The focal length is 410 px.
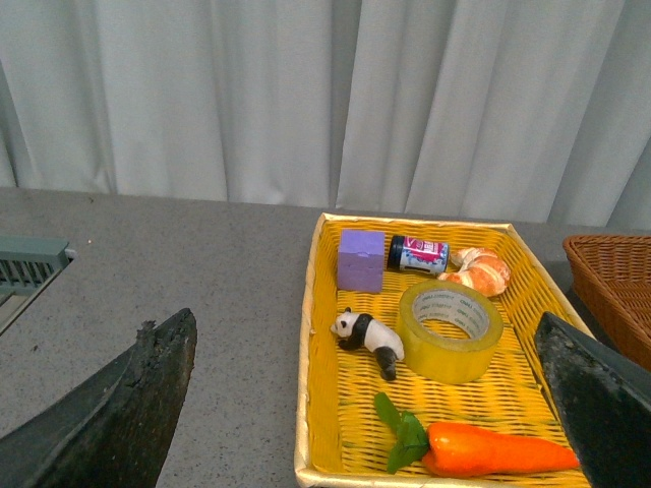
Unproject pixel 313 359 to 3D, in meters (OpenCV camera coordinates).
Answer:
(-0.010, 0.099, 0.367)

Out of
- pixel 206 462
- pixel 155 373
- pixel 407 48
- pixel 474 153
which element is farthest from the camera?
pixel 474 153

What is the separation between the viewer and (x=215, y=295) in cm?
52.7

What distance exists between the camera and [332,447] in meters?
0.328

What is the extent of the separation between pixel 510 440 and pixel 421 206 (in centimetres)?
46.3

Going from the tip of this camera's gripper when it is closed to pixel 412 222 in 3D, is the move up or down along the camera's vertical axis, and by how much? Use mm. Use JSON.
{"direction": "up", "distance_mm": 59}

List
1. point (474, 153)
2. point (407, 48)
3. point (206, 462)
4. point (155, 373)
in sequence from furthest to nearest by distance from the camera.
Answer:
point (474, 153) → point (407, 48) → point (206, 462) → point (155, 373)

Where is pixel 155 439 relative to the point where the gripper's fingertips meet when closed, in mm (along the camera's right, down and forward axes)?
(-44, 19, -22)

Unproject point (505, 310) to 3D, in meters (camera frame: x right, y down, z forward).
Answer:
(0.233, 0.078, 0.523)

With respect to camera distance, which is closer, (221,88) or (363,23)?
(363,23)

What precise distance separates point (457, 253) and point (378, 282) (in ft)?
0.441

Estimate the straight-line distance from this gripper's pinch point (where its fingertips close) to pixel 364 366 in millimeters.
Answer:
350

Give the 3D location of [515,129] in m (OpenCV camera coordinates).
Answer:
(0.311, -0.197, 0.660)

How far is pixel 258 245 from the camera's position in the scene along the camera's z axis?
62.8cm

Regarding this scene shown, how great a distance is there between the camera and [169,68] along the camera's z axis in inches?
24.30

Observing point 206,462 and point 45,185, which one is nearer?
point 206,462

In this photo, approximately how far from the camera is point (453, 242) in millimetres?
600

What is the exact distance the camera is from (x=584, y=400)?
0.082 metres

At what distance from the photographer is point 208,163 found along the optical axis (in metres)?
0.700

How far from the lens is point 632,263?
0.578 meters

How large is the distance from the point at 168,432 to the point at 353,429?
1.032 ft

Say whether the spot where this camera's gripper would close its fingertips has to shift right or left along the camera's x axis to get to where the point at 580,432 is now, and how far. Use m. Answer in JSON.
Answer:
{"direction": "right", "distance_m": 0.043}

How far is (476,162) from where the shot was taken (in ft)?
2.281

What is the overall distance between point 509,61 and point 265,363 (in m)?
0.558

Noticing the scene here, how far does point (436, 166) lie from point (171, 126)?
447mm

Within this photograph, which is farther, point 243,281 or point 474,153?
point 474,153

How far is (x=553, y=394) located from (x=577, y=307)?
53.2cm
